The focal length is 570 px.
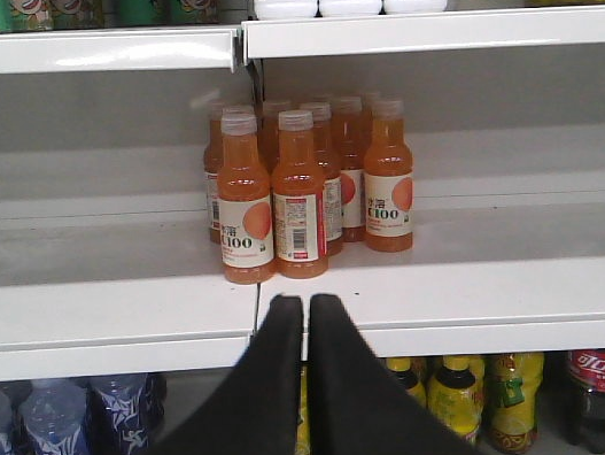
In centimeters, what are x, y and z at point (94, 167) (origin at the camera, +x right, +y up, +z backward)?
(-31.4, 9.1, -85.7)

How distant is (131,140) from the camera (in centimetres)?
84.6

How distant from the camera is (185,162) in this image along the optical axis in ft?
2.829

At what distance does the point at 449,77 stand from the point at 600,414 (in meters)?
0.507

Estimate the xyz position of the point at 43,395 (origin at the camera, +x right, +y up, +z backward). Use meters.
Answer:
(-0.303, -0.196, -0.682)

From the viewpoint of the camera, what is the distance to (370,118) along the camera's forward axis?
0.755 m

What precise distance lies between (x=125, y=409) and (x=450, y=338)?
0.448 meters

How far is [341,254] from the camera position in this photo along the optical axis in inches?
29.13

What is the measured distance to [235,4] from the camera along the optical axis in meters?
0.788

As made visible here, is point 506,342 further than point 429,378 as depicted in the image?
No

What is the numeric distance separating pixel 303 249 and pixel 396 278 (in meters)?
0.115

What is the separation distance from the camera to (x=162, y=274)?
713mm

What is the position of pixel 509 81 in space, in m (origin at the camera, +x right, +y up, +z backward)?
(0.305, 0.216, -0.831)

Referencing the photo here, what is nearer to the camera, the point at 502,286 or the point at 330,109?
the point at 502,286

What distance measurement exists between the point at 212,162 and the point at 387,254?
0.848 ft

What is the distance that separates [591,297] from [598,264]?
0.092 meters

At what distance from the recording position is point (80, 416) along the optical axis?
70.5 centimetres

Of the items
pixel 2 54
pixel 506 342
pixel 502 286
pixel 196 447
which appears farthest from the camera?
pixel 502 286

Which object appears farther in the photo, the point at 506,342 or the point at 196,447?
the point at 506,342

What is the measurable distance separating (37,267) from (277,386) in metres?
0.744

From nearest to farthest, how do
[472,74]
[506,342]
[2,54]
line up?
[2,54], [506,342], [472,74]

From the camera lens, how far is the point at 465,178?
884 mm

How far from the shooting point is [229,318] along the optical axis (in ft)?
1.980
